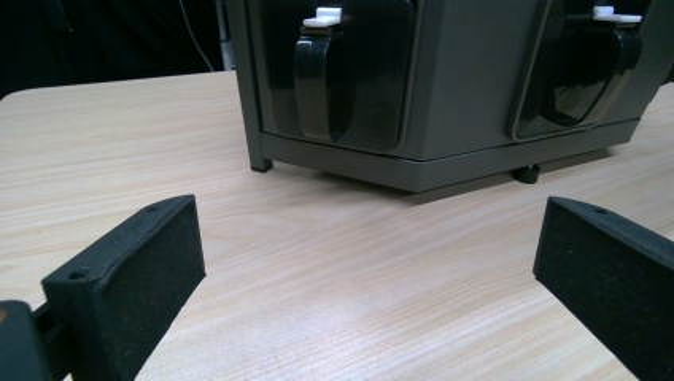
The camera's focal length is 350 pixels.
Is there a grey machine in view? (yes/no) -> yes
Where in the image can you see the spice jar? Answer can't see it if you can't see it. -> can't see it
